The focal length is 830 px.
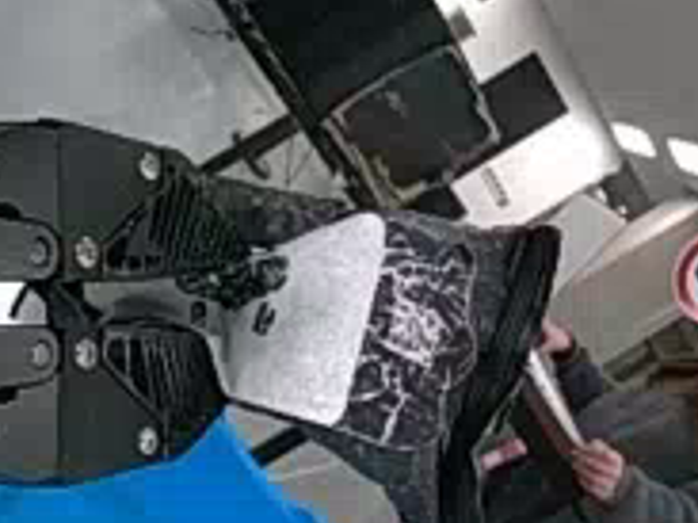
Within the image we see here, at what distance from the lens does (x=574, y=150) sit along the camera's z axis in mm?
7676

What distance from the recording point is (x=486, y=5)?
7.168 meters

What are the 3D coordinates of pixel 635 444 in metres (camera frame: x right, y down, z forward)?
(0.524, 0.338, 1.447)

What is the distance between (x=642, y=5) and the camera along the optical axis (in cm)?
529.3

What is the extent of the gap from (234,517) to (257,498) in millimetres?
17

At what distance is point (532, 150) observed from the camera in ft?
25.396

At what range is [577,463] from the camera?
1226 mm

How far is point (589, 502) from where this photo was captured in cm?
124.8

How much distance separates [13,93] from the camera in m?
3.064

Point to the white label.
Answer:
(307,322)

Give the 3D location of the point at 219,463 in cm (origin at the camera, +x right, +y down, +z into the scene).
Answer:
(-7.5, 12.2, 51.6)

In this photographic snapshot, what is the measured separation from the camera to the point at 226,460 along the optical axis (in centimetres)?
51.7
